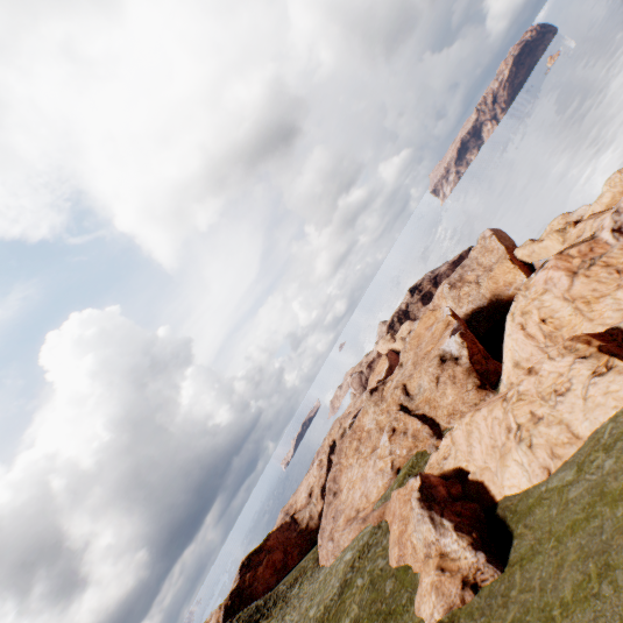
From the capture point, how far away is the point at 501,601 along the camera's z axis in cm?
1504

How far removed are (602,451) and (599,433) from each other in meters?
1.54

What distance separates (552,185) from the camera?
75299 millimetres

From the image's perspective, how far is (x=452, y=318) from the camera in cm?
5110

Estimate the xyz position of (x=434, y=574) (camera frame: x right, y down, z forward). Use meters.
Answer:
(6.19, 13.08, 18.95)

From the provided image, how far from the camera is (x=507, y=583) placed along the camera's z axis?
15530 mm

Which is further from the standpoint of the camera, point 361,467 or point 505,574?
point 361,467

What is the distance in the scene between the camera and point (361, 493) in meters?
45.8

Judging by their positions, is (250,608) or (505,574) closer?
(505,574)

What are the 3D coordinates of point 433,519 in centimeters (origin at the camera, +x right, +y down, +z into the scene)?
(702, 1185, 2158)

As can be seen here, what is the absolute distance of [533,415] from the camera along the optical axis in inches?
816

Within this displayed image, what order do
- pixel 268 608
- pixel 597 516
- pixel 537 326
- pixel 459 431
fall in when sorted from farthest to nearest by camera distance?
pixel 268 608
pixel 459 431
pixel 537 326
pixel 597 516

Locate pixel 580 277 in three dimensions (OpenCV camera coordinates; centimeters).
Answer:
(1807, -229, 2482)

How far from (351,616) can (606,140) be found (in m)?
79.2

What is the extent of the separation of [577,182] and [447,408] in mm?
52671

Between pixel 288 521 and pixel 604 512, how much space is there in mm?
71520

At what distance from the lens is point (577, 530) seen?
13.6 m

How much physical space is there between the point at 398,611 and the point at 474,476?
8935 millimetres

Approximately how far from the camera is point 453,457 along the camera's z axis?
29.2 metres

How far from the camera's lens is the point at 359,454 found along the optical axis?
199 ft

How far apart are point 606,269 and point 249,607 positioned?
53414 mm

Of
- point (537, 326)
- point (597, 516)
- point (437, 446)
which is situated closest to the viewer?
point (597, 516)

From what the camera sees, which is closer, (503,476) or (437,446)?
(503,476)
